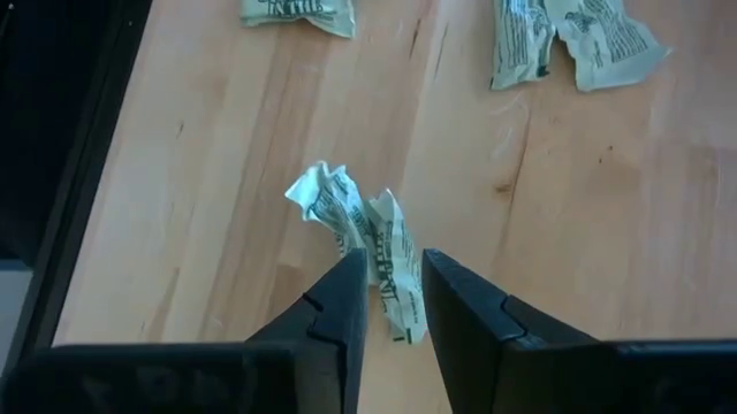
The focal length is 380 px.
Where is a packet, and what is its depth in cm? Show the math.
Position in the image: (525, 30)
Endpoints: (496, 43), (550, 46)
Size in pixels = sqrt((550 - 496)^2 + (46 - 43)^2) = 54 px
Actual size ≈ 2.1 cm
Depth = focal length * actual size / size in pixels = 380 * 2.1 / 54 = 14.8 cm
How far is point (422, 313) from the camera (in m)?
0.139
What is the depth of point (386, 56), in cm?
16.4
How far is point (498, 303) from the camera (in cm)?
7.3
